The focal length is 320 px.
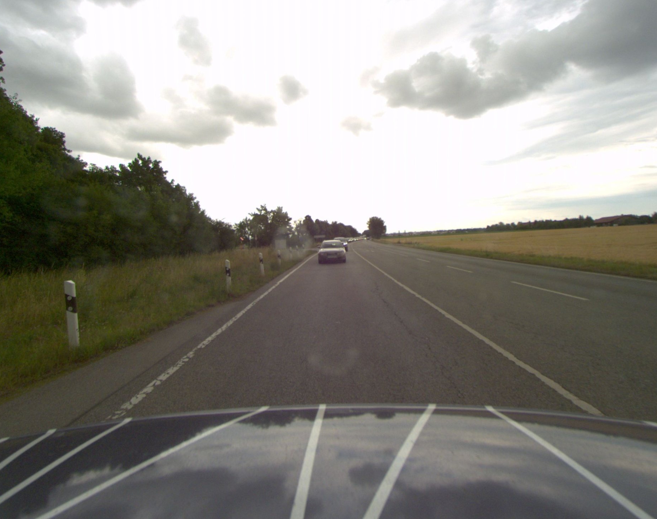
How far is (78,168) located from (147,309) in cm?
3136

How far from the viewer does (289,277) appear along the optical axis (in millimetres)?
14333

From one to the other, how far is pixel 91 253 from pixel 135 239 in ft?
8.89

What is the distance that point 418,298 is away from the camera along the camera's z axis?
864cm

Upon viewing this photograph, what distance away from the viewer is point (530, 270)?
46.8 ft

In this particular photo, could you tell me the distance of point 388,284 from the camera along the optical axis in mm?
11442

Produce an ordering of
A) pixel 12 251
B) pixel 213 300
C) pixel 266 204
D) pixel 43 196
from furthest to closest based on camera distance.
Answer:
1. pixel 266 204
2. pixel 43 196
3. pixel 12 251
4. pixel 213 300

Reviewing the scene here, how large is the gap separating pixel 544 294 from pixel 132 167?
43.0 meters

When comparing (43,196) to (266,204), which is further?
(266,204)

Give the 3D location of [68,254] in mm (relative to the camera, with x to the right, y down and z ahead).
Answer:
(-13323, -252, 16371)

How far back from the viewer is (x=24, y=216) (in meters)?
15.3

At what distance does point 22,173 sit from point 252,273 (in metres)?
9.51

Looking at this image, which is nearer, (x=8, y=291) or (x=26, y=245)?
(x=8, y=291)

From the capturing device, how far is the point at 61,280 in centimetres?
1206

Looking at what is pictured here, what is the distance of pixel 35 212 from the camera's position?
1556cm

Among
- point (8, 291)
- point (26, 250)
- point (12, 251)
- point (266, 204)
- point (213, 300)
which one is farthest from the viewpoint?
point (266, 204)

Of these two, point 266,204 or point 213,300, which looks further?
point 266,204

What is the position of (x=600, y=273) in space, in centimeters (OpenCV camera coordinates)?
(1013, 49, 1228)

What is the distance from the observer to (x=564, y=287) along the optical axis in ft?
32.9

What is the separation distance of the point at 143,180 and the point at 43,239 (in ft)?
79.8

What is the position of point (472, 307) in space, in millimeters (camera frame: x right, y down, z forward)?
(3269, 1080, 7479)

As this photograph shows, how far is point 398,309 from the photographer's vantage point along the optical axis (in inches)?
294

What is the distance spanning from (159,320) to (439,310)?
6130mm
